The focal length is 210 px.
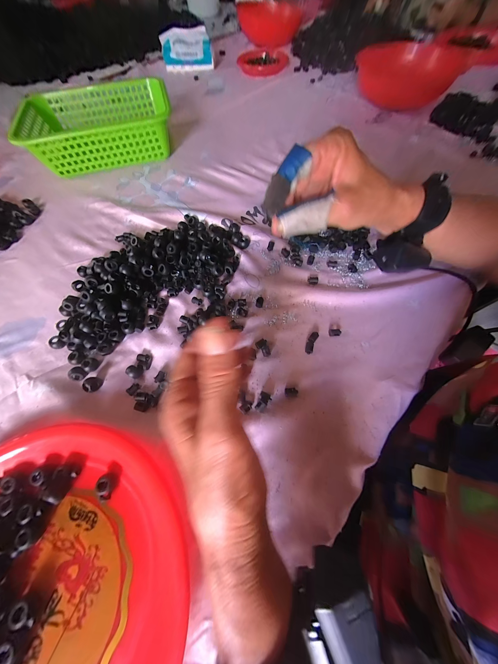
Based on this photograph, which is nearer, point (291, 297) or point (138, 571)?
point (138, 571)

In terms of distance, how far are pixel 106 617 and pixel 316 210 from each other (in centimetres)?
38.5

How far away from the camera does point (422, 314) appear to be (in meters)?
0.292

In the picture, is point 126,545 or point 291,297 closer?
point 126,545

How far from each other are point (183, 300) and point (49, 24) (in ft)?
4.006

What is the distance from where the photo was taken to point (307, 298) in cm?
30.3

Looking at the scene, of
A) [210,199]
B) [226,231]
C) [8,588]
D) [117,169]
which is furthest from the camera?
[117,169]

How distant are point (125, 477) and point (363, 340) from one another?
0.312 m

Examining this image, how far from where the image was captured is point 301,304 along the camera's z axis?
301mm

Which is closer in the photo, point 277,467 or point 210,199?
point 277,467

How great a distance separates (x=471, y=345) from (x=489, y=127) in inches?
18.94

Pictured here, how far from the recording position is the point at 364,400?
0.790 feet

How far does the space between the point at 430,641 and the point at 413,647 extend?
0.018 metres

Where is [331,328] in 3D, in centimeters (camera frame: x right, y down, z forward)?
(11.2, -0.5, 28.8)

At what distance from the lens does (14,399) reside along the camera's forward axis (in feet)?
0.830

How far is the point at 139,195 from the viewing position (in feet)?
1.375

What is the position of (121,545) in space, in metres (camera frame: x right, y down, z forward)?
(-0.118, 0.196, 0.195)

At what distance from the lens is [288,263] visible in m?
0.330

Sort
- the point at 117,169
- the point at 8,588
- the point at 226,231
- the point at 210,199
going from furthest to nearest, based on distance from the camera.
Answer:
the point at 117,169
the point at 210,199
the point at 226,231
the point at 8,588

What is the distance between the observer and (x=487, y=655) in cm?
11.3

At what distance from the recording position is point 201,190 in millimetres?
420

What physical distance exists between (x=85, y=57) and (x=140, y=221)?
83.6 cm

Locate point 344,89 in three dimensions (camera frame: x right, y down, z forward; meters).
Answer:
(0.258, -0.653, 0.570)
